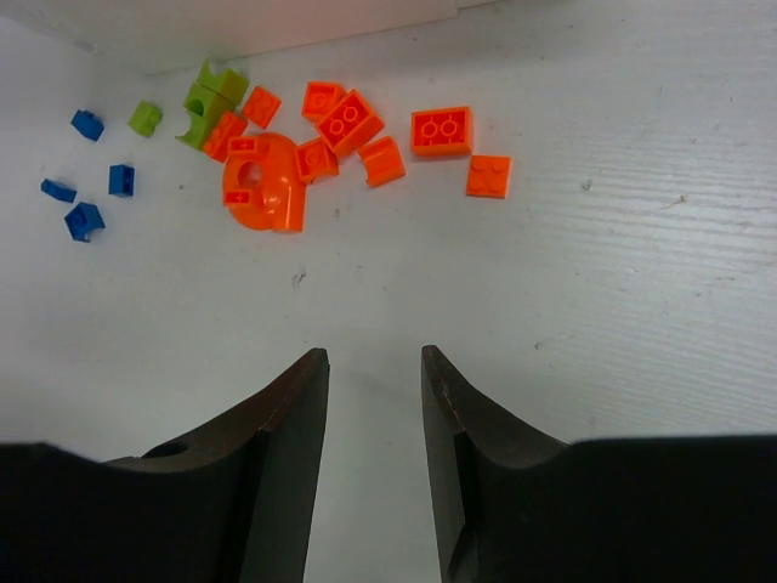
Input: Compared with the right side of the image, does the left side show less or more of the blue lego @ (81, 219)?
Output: more
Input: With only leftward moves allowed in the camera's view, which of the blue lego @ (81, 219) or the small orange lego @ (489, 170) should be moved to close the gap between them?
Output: the small orange lego
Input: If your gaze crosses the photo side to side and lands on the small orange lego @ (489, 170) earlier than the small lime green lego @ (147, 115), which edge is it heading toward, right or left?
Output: left
